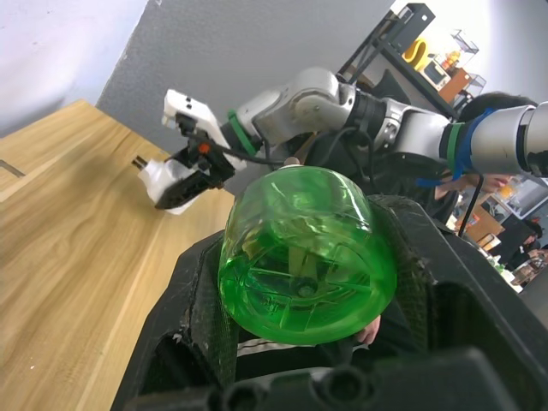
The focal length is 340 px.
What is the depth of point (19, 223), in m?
0.299
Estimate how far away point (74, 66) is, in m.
0.530
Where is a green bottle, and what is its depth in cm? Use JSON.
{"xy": [306, 267], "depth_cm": 7.6}
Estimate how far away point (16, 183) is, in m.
0.325
